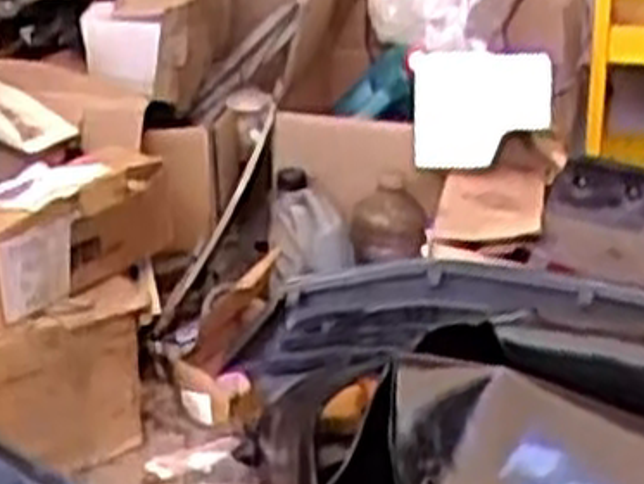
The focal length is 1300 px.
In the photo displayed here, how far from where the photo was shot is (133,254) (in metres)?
1.694

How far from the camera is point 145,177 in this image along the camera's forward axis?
1637 millimetres

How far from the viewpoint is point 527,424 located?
105.1 cm

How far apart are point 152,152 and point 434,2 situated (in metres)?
0.480

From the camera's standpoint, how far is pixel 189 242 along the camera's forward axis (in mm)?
1841

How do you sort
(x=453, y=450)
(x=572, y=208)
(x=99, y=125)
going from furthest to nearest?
1. (x=99, y=125)
2. (x=572, y=208)
3. (x=453, y=450)

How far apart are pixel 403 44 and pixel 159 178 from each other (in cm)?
42.7

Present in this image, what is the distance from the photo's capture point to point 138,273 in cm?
176.5

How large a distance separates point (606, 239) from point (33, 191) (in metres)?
0.696

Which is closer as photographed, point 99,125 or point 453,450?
point 453,450

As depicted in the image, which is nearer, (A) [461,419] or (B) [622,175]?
(A) [461,419]

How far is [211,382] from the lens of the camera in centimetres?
173.2

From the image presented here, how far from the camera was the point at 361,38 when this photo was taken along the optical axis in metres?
2.071

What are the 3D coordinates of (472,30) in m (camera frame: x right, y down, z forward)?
(0.213, -0.299, 1.842)

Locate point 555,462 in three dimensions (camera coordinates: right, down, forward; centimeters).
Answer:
(18.8, 17.7, 103.4)

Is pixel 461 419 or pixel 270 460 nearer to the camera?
pixel 461 419

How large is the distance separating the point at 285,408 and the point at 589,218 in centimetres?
42.3

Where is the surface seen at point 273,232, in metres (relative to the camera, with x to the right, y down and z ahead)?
(-0.068, -0.013, 1.852)

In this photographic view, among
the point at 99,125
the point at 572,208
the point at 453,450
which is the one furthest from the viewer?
the point at 99,125

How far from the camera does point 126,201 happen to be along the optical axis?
1.603m

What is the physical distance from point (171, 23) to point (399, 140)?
0.360 metres

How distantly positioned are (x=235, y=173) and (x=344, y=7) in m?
0.348

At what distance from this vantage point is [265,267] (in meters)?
1.719
